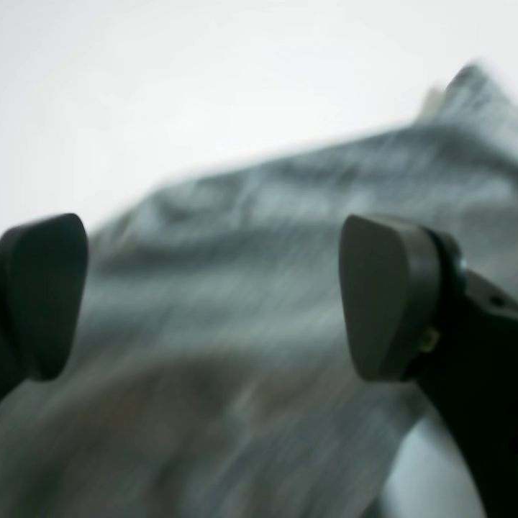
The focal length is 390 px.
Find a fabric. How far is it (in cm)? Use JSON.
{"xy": [207, 416], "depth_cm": 18.2}
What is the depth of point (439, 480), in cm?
17.6
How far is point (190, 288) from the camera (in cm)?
20.5
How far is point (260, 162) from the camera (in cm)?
23.3
